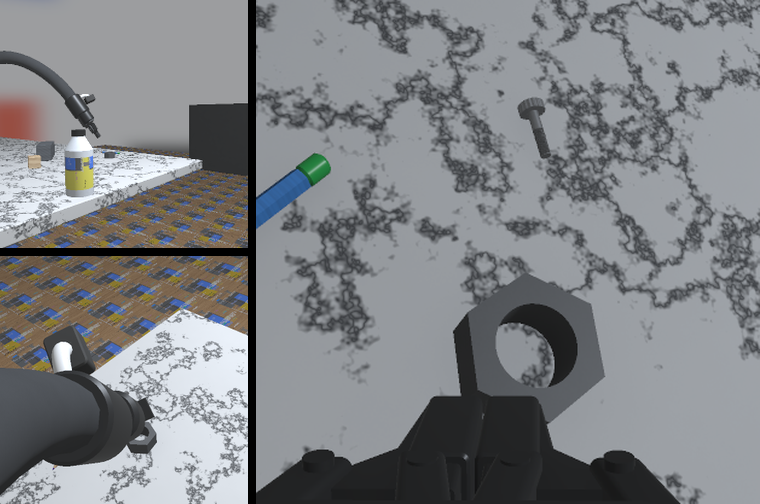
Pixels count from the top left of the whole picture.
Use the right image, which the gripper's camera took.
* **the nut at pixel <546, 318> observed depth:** 21.9 cm
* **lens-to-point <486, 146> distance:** 25.0 cm
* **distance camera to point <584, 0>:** 28.9 cm
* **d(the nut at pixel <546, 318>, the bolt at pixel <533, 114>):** 7.7 cm
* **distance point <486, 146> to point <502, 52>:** 4.2 cm
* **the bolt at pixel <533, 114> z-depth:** 25.3 cm
